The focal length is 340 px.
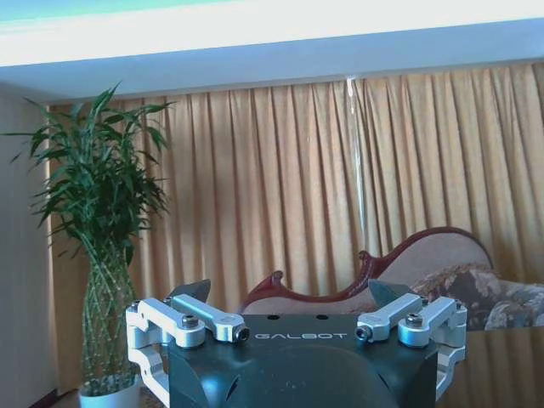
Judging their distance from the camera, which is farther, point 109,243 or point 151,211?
point 151,211

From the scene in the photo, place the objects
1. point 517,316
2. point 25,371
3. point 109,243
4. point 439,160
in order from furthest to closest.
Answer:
point 439,160 → point 25,371 → point 109,243 → point 517,316

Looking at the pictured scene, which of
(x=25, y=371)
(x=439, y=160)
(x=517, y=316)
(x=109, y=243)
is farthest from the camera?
(x=439, y=160)

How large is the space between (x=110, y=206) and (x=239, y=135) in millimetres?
1201

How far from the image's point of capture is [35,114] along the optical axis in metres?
2.598

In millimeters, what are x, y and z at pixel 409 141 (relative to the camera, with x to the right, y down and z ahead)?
(1125, -553, 2764)

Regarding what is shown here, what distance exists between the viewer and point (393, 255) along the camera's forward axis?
2.143 metres

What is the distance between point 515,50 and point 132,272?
10.753ft

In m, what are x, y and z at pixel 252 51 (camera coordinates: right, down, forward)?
(-0.132, -0.972, 2.067)

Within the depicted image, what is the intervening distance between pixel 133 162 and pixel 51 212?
56.5 cm

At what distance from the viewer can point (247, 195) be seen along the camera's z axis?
271.9 centimetres

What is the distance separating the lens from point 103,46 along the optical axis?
6.506ft

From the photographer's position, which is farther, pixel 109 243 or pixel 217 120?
pixel 217 120

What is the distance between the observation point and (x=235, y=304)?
8.618 feet

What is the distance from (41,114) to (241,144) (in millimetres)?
1586

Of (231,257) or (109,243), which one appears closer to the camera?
(109,243)

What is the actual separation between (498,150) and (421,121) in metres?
0.669

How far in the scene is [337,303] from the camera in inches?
81.74

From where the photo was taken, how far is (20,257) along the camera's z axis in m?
2.351

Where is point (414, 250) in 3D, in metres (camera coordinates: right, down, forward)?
(0.896, 0.267, 2.122)

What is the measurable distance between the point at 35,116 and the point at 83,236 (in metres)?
1.316

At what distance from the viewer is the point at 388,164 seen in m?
2.742

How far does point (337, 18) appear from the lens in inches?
77.66
